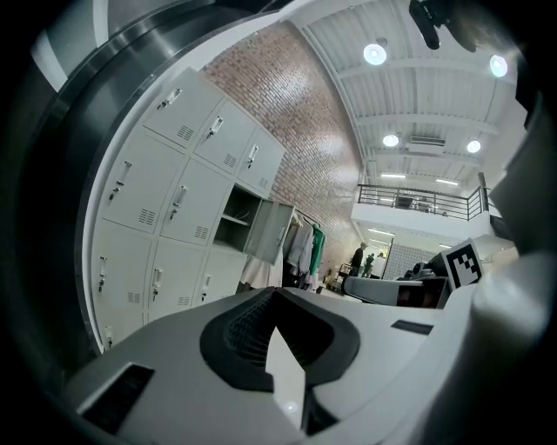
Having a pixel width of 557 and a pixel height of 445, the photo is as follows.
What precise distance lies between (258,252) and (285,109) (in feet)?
6.08

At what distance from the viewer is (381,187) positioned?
4450 millimetres

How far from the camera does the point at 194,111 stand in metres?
0.49

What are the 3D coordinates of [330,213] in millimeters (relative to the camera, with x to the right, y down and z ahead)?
(1259, -180, 2995)

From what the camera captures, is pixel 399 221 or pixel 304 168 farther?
pixel 399 221

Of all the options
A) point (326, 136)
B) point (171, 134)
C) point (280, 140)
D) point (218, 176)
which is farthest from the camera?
point (326, 136)

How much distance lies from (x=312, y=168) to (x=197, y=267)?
2140mm

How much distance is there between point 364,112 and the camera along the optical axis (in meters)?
3.42

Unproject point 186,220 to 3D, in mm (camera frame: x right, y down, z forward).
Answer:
(-464, -3, 595)

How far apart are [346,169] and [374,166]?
3.45 meters

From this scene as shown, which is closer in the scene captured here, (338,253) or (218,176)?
(218,176)

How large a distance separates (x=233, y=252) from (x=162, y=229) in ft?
1.49

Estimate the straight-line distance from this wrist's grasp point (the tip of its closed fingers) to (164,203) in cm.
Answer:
68.1

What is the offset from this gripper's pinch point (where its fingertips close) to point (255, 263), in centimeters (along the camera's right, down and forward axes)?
(-22.5, 37.3, 114.4)

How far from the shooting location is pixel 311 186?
85.80 inches

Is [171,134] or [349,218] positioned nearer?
[171,134]

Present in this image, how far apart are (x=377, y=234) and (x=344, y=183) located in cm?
366.8

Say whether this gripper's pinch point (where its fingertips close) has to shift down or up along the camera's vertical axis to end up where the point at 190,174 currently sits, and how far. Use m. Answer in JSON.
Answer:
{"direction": "up", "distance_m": 0.288}

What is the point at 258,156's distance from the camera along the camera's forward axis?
841 millimetres

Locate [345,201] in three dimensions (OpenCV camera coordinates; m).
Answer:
(2.168, -0.625, 3.853)

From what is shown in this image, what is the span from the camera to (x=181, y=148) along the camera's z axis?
0.51m

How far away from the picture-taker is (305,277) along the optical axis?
2001 mm

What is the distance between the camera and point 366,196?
4788 mm

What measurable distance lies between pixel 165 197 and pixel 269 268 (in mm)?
1023

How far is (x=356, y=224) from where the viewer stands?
5214 mm

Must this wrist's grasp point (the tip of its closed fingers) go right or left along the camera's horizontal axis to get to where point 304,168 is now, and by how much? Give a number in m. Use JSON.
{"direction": "right", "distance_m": 0.412}

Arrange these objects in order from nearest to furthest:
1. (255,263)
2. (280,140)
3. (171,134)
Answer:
1. (171,134)
2. (255,263)
3. (280,140)
